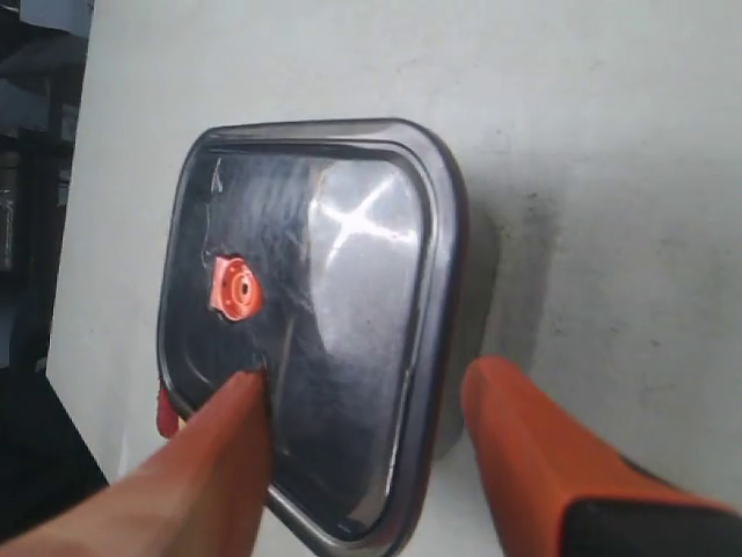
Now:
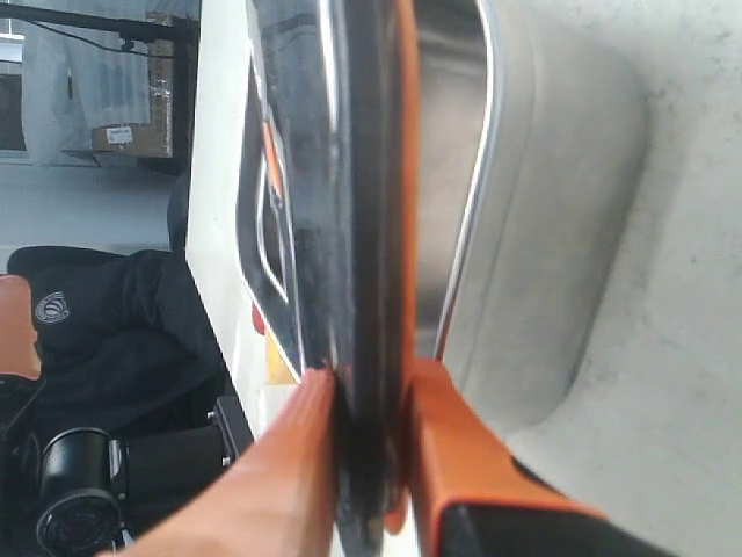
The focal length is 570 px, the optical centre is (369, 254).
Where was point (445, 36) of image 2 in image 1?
hidden
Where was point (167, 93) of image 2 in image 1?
[9, 203]
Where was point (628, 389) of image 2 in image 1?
hidden
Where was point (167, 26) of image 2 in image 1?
[12, 137]
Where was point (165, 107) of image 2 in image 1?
[5, 217]
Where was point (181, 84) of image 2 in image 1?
[26, 193]
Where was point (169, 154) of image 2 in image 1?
[9, 267]
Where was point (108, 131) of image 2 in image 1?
out of view
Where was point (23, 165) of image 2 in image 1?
out of view
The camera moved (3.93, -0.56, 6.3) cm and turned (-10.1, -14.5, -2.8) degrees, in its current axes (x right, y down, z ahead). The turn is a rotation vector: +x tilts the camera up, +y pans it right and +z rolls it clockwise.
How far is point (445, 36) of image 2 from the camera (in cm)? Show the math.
Same point in image 1: hidden, so can't triangulate
Depth: about 18.7 cm
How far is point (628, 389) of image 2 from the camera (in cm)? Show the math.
Same point in image 1: hidden, so can't triangulate
Depth: about 16.0 cm
